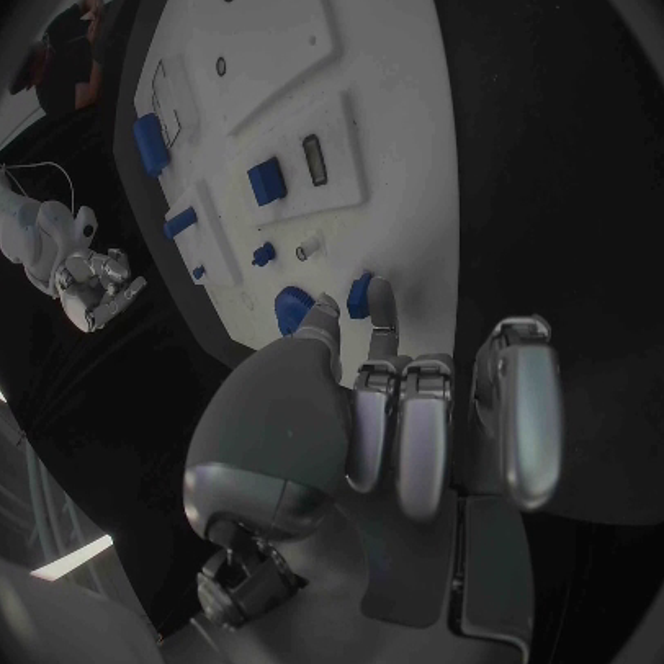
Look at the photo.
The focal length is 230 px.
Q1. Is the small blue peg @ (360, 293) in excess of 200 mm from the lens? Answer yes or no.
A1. No

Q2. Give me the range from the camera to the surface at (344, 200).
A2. Approximately 119 mm

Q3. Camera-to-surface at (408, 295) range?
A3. Approximately 138 mm

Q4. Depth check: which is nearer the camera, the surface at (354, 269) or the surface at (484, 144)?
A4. The surface at (484, 144)

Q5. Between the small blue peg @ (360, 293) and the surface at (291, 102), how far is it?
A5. Approximately 108 mm

